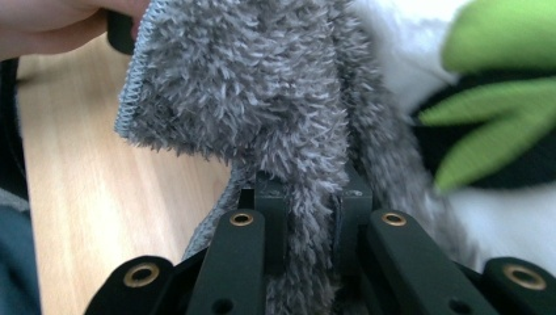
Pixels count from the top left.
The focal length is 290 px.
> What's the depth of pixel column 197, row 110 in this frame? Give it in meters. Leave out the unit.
0.083
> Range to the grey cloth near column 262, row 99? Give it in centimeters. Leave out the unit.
8.1
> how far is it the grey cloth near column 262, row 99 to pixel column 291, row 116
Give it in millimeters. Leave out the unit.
10
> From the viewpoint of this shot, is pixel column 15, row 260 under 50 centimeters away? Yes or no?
yes
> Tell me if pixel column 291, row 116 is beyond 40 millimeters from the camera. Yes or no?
yes
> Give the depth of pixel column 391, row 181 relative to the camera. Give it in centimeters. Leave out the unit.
9.3
